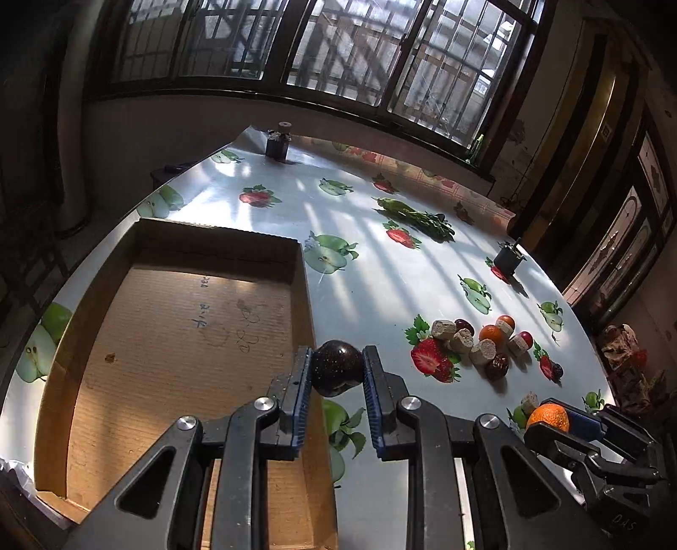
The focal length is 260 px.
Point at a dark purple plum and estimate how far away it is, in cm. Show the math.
Location: (336, 367)
Edges: (337, 339), (337, 395)
Apparent size = 395 - 339 = 56 px
True size: about 2.6 cm
Depth = focal length * true size / apparent size = 260 * 2.6 / 56 = 12.1 cm
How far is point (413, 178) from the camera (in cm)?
69.0
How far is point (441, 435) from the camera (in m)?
0.062
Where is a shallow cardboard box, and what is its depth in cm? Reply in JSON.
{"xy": [177, 321], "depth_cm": 20.6}
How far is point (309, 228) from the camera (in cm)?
39.5
